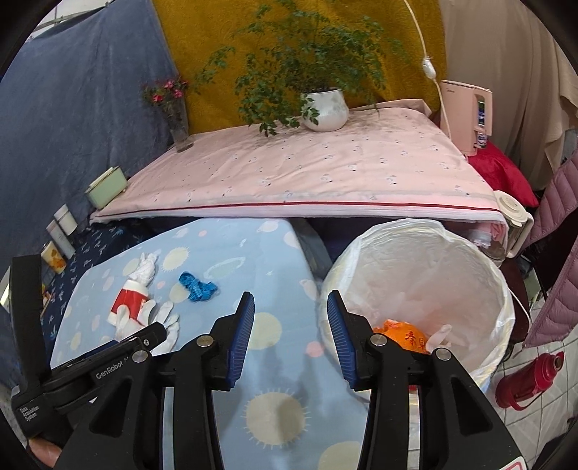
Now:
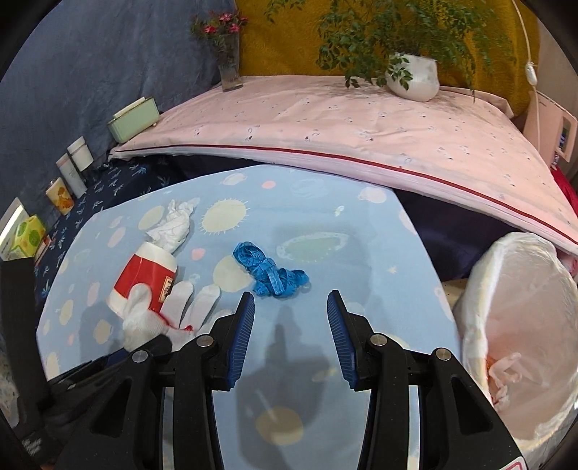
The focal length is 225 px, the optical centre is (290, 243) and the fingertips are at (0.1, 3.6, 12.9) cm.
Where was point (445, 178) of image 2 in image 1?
[319, 199]
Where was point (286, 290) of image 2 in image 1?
[204, 295]
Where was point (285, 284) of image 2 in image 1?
[202, 290]
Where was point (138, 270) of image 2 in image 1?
[125, 298]
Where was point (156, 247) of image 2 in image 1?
[135, 282]
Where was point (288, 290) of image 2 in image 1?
[204, 294]
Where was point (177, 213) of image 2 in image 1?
[146, 261]
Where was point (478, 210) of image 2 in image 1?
[354, 215]
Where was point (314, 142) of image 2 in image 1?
[228, 197]
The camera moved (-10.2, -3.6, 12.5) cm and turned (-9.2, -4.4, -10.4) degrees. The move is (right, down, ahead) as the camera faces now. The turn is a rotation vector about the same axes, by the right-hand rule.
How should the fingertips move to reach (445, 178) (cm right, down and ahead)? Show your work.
In image 1: (319, 199)
Lens distortion: too large to triangulate
Depth by eye ≈ 22.5 cm
Right of the camera ≈ 19.5 cm
Down from the camera ≈ -8.2 cm
Offset = (right, down, depth) - fingertips = (19.5, -8.2, 22.5) - (0.1, 3.6, 12.9) = (19.4, -11.8, 9.6) cm
Is that point where the fingertips would close? no
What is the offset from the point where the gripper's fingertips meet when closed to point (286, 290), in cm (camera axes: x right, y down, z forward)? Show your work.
In image 1: (204, 295)
Lens distortion: too large to triangulate
Depth by eye ≈ 18.1 cm
Right of the camera = (x - centre x) · depth / focal length = (286 - 290) · 18.1 / 225 = -0.3 cm
Down from the camera = (y - centre y) · depth / focal length = (290 - 243) · 18.1 / 225 = 3.8 cm
Offset = (right, down, depth) - fingertips = (-0.3, 3.8, 18.1) - (0.1, 3.6, 12.9) = (-0.4, 0.2, 5.2) cm
Is that point where the fingertips would close? no
